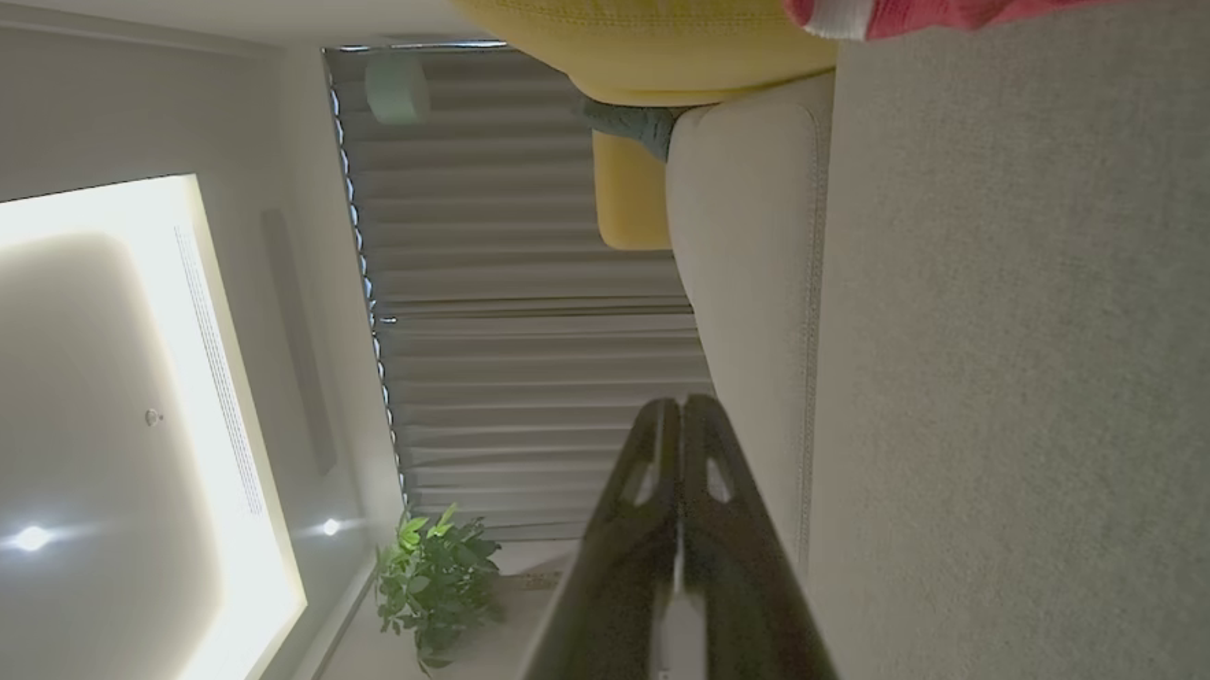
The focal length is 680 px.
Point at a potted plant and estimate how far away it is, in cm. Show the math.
Location: (433, 568)
Edge pixels: (383, 624), (486, 539)
Size in the image = √((486 − 383)² + (624 − 539)²) = 134 px
Actual size ≈ 68.2 cm
Depth = focal length × actual size / size in the image = 680 × 68.2 / 134 = 346.1 cm
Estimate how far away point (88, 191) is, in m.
2.271
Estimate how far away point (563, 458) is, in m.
4.319
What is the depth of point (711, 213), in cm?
122.2
